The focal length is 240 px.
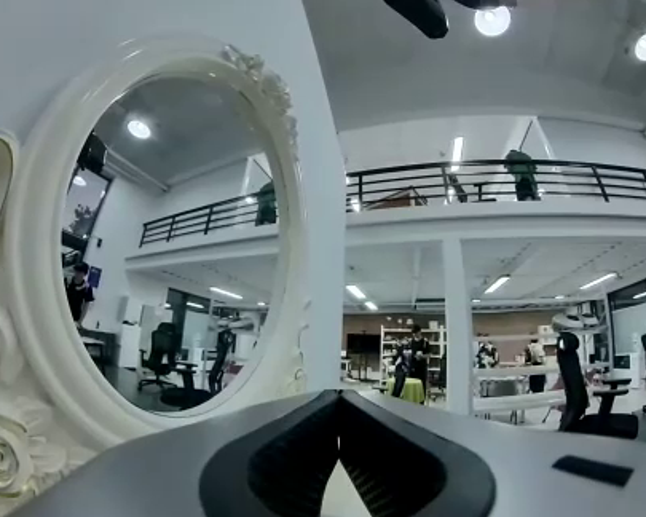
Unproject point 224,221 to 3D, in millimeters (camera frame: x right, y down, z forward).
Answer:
(-1626, -623, 3804)

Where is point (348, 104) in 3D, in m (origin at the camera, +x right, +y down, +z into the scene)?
(0.415, -2.644, 3.729)

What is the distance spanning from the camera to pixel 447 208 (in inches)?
104.79

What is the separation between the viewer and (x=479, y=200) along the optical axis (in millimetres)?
2902

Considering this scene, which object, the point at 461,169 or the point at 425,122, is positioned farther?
the point at 425,122

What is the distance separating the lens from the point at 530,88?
2.676 m

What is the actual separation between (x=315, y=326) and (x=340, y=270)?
47.8 centimetres

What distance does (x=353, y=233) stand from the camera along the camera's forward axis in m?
3.028

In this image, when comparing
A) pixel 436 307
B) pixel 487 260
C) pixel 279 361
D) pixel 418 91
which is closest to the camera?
pixel 279 361

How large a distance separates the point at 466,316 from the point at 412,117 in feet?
10.986

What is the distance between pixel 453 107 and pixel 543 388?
14.303ft

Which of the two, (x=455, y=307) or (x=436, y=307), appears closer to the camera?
(x=455, y=307)

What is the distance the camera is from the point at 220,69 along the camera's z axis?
0.331 meters

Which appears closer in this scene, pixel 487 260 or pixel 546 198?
pixel 546 198

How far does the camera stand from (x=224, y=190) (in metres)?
3.988

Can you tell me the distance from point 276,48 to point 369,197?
2.974 metres

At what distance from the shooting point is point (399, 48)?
2.856 metres

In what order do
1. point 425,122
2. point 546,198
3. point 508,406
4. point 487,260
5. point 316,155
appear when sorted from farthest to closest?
point 425,122, point 487,260, point 546,198, point 508,406, point 316,155

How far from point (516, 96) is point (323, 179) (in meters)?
4.472

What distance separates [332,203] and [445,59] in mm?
3807

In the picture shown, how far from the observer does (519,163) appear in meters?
2.767

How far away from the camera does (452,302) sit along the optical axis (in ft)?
8.084

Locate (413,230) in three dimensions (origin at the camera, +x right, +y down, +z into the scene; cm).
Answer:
(109.1, -34.3, 276.9)
